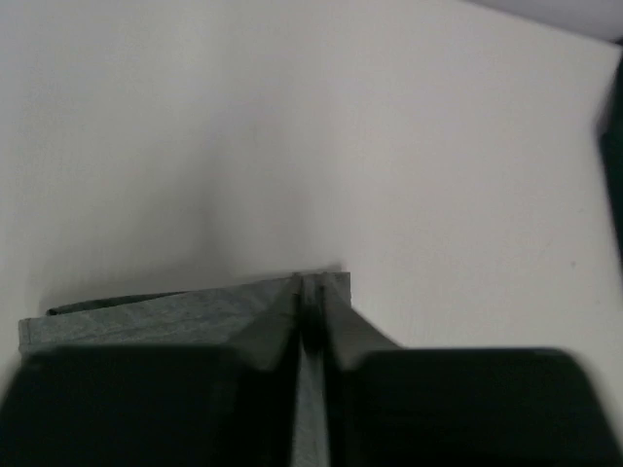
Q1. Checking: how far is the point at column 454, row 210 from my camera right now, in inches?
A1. 12.4 inches

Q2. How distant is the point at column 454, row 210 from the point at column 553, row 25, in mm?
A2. 214 millimeters

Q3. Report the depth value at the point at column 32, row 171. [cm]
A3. 24.8 centimeters

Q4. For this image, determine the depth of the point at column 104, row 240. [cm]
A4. 25.7 centimeters

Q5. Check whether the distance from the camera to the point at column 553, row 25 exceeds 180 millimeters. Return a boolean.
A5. true

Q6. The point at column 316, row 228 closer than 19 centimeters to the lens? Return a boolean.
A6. false

